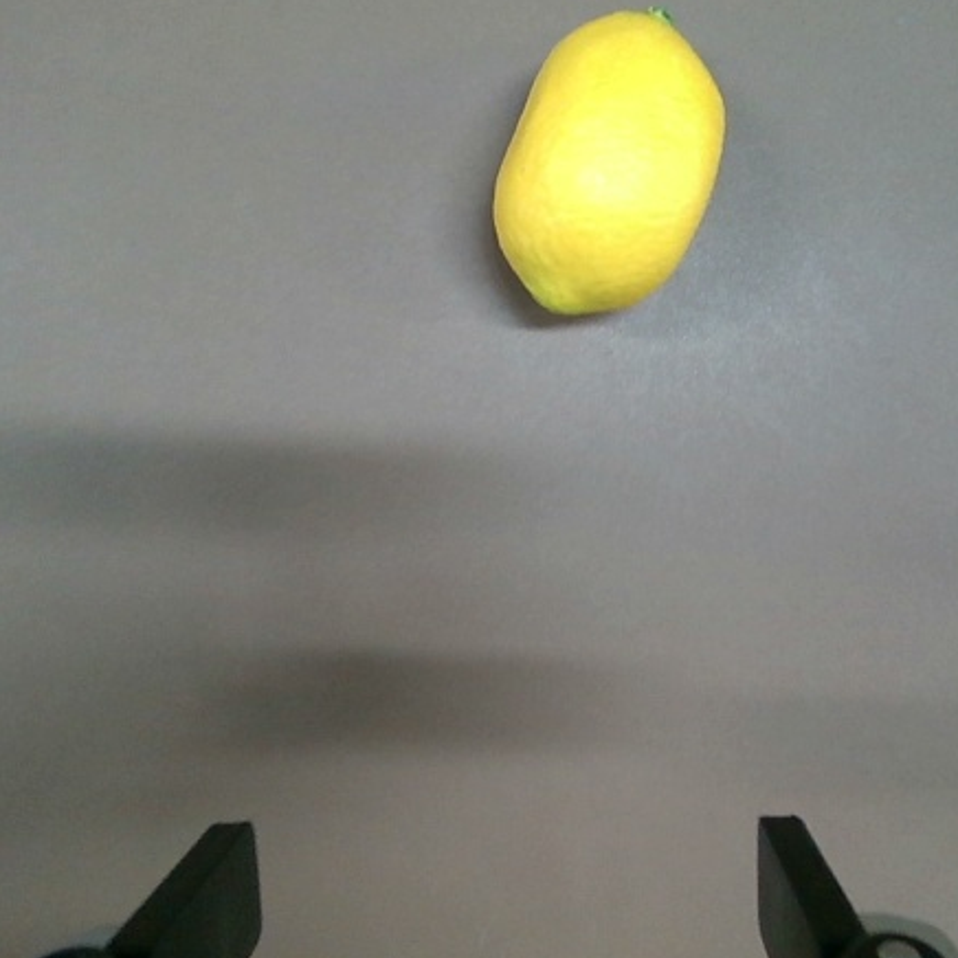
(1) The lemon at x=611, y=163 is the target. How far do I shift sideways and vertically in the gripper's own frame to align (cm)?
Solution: right 2.3 cm, up 14.2 cm
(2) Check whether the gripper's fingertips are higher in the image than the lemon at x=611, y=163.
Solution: no
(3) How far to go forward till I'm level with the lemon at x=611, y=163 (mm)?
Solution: 63 mm
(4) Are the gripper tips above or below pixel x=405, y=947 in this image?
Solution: above
